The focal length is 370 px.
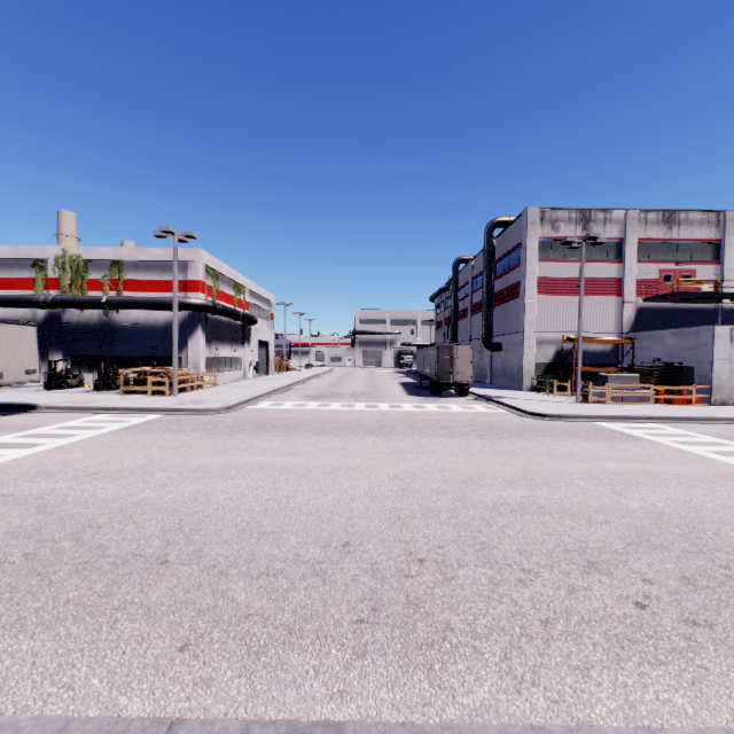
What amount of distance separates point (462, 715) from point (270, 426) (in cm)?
1300

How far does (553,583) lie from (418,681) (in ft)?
8.16

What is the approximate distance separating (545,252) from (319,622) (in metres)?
32.6

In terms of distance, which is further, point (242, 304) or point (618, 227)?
point (242, 304)

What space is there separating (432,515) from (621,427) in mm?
13628

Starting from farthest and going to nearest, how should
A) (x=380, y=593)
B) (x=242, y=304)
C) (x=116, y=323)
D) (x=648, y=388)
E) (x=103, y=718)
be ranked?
(x=242, y=304)
(x=116, y=323)
(x=648, y=388)
(x=380, y=593)
(x=103, y=718)

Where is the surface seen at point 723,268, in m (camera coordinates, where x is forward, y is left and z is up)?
(29.83, -28.94, 7.97)

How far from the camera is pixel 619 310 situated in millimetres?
30141

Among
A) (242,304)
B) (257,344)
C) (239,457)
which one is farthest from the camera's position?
(257,344)

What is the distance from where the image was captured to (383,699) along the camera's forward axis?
10.3ft

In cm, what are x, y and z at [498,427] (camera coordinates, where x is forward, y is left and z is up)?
(1568, -561, -257)

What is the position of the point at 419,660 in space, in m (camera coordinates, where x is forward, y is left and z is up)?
(3.57, -0.51, -2.85)

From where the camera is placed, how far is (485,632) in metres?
3.94

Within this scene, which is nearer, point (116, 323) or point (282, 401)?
point (282, 401)

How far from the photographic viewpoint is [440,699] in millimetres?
3162

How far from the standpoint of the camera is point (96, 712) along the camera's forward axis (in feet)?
9.82

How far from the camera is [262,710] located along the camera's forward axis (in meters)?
3.04

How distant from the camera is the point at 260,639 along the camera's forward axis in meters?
3.79

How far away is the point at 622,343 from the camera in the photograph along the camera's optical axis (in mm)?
29438

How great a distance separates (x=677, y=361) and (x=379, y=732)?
3050cm

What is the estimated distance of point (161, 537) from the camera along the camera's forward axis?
585 centimetres

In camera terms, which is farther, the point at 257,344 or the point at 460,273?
the point at 460,273

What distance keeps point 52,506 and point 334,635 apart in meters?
6.42
